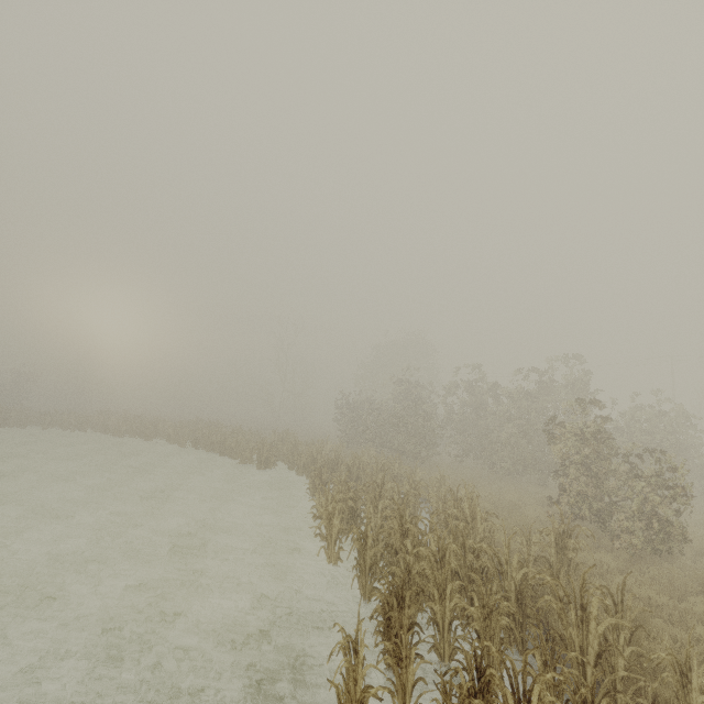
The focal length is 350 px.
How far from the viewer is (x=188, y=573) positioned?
8.79m

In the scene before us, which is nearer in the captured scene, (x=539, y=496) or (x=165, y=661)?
(x=165, y=661)

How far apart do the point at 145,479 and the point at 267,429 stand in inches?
925

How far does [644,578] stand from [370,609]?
6.50 meters

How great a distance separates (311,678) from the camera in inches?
217

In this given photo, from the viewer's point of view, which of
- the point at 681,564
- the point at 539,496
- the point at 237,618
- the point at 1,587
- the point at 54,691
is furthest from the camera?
the point at 539,496

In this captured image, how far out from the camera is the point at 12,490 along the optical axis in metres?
14.3

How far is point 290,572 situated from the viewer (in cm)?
900

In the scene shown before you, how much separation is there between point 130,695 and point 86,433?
31795 mm

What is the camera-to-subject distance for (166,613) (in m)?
7.15

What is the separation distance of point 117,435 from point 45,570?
2256 cm

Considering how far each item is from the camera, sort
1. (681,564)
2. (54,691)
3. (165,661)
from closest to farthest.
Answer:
(54,691) < (165,661) < (681,564)

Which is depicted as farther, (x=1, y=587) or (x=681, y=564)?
(x=681, y=564)

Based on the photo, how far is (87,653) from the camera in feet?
19.4

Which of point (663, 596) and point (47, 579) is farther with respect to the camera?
point (47, 579)

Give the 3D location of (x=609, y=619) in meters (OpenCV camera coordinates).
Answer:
(3.33, 3.46, 4.55)

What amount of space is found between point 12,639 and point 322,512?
586cm

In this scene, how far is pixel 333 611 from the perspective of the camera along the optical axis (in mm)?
7281

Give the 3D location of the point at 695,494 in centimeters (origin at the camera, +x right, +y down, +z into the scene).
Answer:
(1906, 790, 1952)
